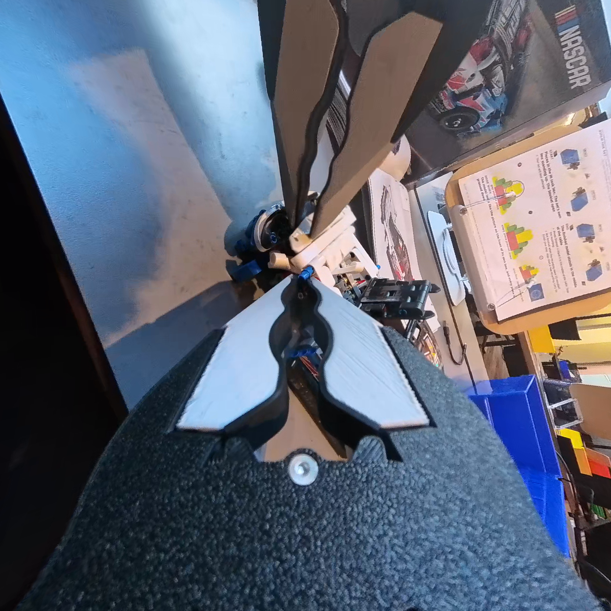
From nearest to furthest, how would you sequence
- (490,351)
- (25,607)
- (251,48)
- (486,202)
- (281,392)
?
(25,607) < (281,392) < (251,48) < (486,202) < (490,351)

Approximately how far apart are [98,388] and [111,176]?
4.11 inches

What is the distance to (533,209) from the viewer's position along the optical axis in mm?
466

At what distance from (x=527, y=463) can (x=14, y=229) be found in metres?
0.854

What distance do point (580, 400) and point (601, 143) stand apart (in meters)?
1.743

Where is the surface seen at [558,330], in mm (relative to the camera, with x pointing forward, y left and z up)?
(2760, -2719, -269)

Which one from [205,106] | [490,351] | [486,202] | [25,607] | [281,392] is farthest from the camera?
[490,351]

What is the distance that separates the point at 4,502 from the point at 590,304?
754mm

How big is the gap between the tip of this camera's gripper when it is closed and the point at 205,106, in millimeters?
150

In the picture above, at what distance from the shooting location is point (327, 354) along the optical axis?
91mm

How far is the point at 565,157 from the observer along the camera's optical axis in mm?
442

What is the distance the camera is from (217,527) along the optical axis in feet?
0.144

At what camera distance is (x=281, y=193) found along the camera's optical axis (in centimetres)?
22.6

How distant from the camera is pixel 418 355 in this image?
85 millimetres

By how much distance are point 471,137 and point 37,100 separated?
1.621ft

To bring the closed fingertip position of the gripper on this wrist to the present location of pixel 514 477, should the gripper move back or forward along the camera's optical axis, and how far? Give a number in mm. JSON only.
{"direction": "back", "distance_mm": 98}

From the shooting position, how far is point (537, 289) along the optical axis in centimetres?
49.1

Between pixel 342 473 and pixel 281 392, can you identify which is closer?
pixel 342 473

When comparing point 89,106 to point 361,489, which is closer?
point 361,489

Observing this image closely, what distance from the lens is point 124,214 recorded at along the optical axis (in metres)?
0.132

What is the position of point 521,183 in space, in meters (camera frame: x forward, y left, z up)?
(0.461, -0.388, 0.220)

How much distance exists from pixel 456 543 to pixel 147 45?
0.867 feet

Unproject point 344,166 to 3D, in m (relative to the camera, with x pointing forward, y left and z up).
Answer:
(0.129, -0.020, 0.070)

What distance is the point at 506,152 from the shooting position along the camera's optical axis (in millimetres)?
456

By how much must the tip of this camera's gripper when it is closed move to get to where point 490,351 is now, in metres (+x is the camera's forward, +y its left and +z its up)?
(3.688, -2.773, -0.698)

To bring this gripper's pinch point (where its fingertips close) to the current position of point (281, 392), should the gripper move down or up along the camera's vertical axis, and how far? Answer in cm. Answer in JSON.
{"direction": "down", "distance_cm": 3.9}

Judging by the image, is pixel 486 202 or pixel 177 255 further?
pixel 486 202
